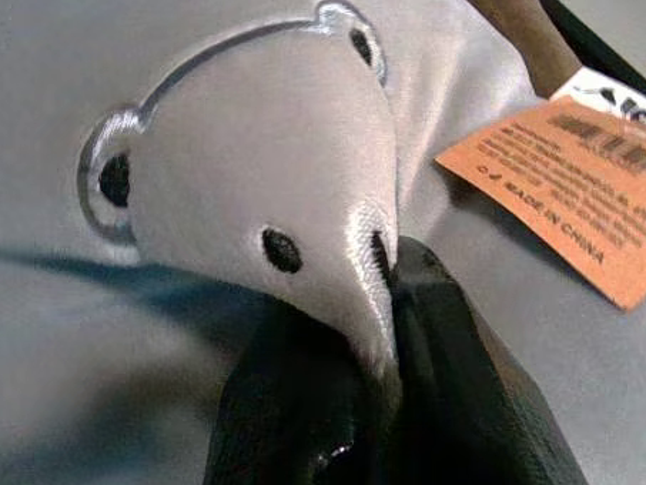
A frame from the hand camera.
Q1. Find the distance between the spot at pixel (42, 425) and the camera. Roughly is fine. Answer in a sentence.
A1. From the viewpoint of this photo, the spot at pixel (42, 425) is 0.09 meters away.

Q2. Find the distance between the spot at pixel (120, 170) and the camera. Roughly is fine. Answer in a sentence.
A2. From the viewpoint of this photo, the spot at pixel (120, 170) is 0.08 meters away.

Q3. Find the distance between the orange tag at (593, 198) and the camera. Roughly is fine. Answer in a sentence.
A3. From the viewpoint of this photo, the orange tag at (593, 198) is 0.11 meters away.

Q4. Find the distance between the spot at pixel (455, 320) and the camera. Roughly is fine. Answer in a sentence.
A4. From the viewpoint of this photo, the spot at pixel (455, 320) is 0.07 meters away.

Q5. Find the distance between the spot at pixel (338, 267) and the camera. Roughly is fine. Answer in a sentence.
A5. From the viewpoint of this photo, the spot at pixel (338, 267) is 0.06 meters away.

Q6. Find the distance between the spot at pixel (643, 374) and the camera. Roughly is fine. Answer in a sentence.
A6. From the viewpoint of this photo, the spot at pixel (643, 374) is 0.10 meters away.

